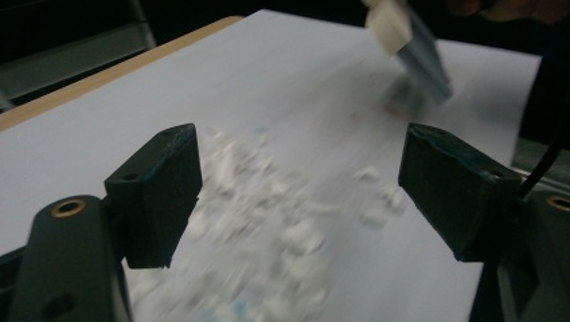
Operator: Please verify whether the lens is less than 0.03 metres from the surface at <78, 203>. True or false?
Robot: false
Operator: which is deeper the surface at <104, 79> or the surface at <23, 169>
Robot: The surface at <104, 79> lies farther out.
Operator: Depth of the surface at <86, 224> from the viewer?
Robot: That's 0.065 metres.
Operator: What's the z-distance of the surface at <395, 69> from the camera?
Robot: The camera is 0.398 metres from the surface at <395, 69>.
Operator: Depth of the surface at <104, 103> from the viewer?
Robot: I'd say 0.375 metres.
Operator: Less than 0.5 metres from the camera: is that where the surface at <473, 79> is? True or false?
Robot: true
